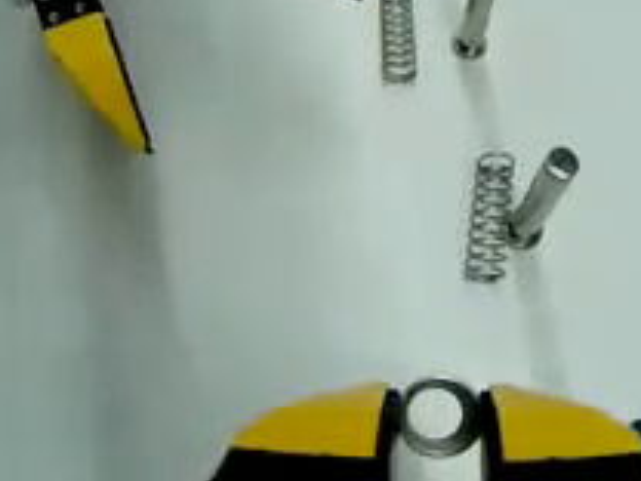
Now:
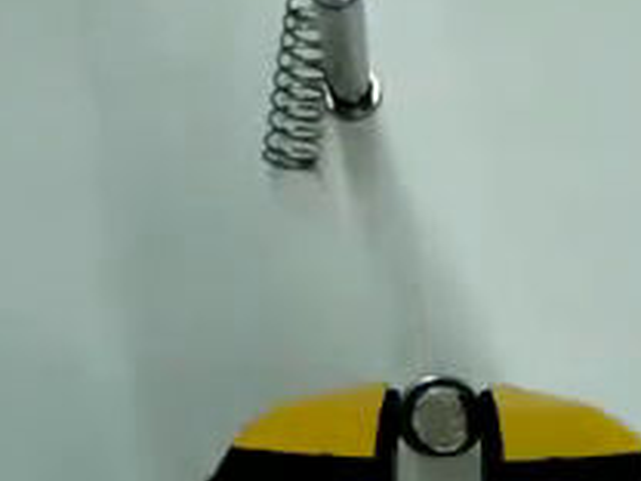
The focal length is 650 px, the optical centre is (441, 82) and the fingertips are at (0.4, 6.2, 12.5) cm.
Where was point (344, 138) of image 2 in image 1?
[516, 262]
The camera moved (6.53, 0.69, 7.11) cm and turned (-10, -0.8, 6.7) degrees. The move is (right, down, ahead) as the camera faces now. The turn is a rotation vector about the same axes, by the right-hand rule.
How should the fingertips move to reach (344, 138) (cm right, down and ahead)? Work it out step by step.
Same point in image 1: (516, 262)
Lens distortion: small
Corrected for the turn = (516, 262) rotated by (10, 0.8, -6.7) degrees = (536, 135)
Disparity in x = 536 - 344 = 192 px
Pixels from centre = 536 - 441 = 95 px
Depth = (focal length · move right - pixels from centre · move ahead) / disparity = (650 · 6.53 - 95 · 7.11) / 192 = (4244.5 - 675.45) / 192 = 3569.05 / 192 = 18.6 cm
Right of the camera = (x - centre x) · depth / focal length = (344 - 441) · 18.6 / 650 = -2.8 cm
Down from the camera = (y - centre y) · depth / focal length = (138 - 82) · 18.6 / 650 = 1.6 cm
Offset = (right, down, depth) - fingertips = (-2.8, 1.6, 18.6) - (0.4, 6.2, 12.5) = (-3.2, -4.6, 6.1) cm
Between the fingers? no
